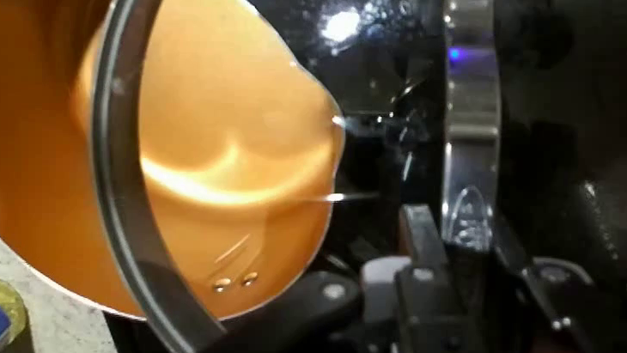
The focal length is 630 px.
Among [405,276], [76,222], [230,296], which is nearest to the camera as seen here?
[405,276]

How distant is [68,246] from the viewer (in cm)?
42.0

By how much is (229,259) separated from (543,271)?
0.33 meters

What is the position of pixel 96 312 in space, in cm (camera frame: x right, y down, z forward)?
(-22.9, 14.4, 67.5)

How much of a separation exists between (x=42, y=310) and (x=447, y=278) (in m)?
0.66

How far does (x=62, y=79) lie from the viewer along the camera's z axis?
0.46 metres

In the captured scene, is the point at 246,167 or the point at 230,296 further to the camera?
the point at 246,167

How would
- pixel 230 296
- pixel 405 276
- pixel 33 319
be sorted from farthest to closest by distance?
1. pixel 33 319
2. pixel 230 296
3. pixel 405 276

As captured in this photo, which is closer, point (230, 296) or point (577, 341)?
point (577, 341)

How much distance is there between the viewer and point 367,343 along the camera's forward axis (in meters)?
0.12

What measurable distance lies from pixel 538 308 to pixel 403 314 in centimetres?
2.6

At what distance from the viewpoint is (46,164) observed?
1.440 feet

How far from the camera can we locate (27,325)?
71.1cm

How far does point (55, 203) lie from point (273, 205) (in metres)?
0.15

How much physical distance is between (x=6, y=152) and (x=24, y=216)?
42mm

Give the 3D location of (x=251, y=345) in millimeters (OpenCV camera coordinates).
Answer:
(-10, 28, 104)

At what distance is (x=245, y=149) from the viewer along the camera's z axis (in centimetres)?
46.5

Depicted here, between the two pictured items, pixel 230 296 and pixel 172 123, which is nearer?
pixel 230 296

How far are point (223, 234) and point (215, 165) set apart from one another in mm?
55

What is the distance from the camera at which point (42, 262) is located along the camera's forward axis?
398mm

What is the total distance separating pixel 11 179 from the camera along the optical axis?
406mm

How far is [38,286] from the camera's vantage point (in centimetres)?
67.8

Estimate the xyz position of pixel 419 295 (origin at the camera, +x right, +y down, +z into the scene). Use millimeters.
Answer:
(20, 23, 119)
